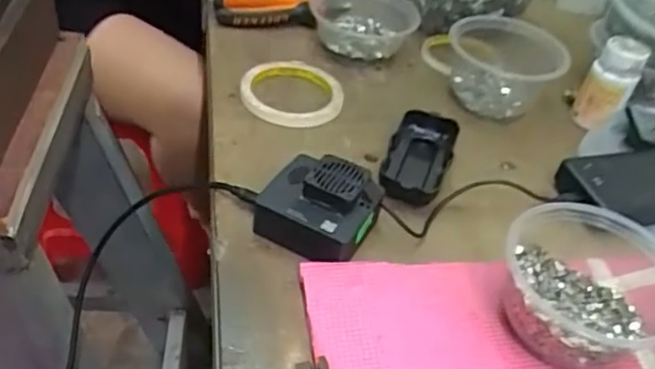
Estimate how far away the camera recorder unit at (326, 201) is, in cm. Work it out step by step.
Opposite edges: (253, 207), (380, 207)
Real span ≈ 9.6 cm
Span in the image = 380 − 253 = 127 px
Focal length ≈ 630 px
Distance from the camera = focal length × real span ÷ span in the image = 630 × 9.6 ÷ 127 = 47.6 cm
